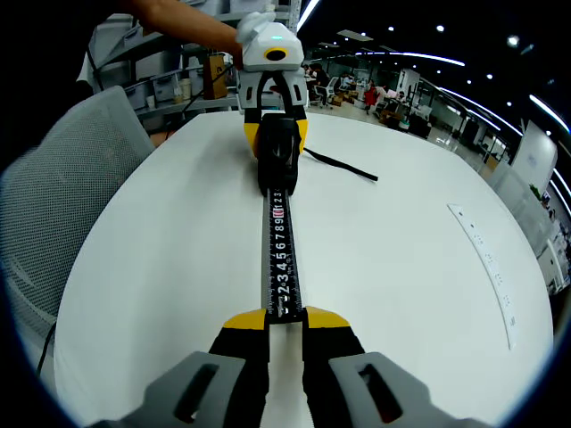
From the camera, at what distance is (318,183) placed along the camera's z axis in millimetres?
254

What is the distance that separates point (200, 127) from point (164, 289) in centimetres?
42.6

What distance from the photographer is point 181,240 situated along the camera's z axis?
0.164 metres

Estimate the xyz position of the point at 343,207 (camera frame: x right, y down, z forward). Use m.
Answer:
(0.063, -0.017, 0.223)

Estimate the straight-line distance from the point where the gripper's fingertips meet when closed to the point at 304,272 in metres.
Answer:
0.037

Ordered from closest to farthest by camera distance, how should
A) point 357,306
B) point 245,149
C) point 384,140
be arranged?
point 357,306 < point 245,149 < point 384,140

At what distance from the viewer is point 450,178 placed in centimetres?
37.6

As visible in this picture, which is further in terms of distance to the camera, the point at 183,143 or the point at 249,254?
the point at 183,143

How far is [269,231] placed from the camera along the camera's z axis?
173 millimetres

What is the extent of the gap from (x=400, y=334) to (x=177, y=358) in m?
0.176

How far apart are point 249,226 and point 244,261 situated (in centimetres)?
4.2

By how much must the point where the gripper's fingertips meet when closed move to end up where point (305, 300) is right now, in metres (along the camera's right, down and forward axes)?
(0.007, 0.001, 0.014)

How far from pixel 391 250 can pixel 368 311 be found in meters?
0.079

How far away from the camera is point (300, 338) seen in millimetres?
116

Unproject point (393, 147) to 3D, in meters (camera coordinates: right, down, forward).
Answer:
(0.281, -0.202, 0.432)

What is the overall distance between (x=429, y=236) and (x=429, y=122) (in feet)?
18.159

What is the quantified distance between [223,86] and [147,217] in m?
1.069

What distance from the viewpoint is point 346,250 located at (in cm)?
17.8

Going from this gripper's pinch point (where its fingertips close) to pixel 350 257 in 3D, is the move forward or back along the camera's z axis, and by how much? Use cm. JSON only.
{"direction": "forward", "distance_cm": 4.7}

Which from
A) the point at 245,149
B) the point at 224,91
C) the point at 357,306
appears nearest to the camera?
the point at 357,306

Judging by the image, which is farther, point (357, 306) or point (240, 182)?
point (240, 182)

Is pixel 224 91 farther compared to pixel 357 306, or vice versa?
pixel 224 91

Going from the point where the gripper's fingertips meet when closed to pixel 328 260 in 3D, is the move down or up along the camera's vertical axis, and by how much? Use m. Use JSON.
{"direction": "up", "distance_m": 0.025}

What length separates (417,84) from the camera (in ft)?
11.209

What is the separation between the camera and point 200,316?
0.118 m

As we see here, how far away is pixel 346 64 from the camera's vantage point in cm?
393.9

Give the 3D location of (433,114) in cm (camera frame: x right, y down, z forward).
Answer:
(425.5, -319.9, 374.9)
